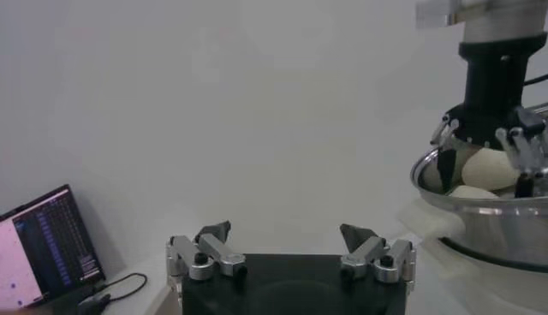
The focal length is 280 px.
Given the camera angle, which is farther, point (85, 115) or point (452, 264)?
point (85, 115)

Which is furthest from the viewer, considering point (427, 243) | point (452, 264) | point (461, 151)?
point (461, 151)

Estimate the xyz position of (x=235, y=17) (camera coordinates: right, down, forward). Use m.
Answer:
(-0.089, -0.311, 0.619)

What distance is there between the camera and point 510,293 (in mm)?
295

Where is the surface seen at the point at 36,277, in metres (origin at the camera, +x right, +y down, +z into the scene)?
(-0.595, 0.296, 0.694)

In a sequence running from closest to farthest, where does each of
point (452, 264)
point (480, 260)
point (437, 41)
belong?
point (480, 260) < point (452, 264) < point (437, 41)

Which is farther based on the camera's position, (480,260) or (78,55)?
(78,55)

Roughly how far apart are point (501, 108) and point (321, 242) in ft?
1.633

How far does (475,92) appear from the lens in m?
0.288

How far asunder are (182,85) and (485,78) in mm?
570

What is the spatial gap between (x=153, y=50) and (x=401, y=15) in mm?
554

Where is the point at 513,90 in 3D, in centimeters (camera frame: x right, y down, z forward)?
(22.8, -6.5, 26.7)

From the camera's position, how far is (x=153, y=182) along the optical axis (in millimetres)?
686

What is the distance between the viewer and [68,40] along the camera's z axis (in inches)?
25.41

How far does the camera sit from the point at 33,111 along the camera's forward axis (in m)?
0.678

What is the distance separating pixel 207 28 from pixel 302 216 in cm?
48.3

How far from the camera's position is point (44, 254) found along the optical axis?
0.688 metres

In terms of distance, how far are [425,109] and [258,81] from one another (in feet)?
1.254

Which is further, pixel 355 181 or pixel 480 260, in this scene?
pixel 355 181

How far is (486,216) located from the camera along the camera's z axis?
0.271 m

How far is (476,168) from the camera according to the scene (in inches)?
16.58

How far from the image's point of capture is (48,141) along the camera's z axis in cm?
68.7

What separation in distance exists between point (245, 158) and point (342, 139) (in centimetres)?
23.2
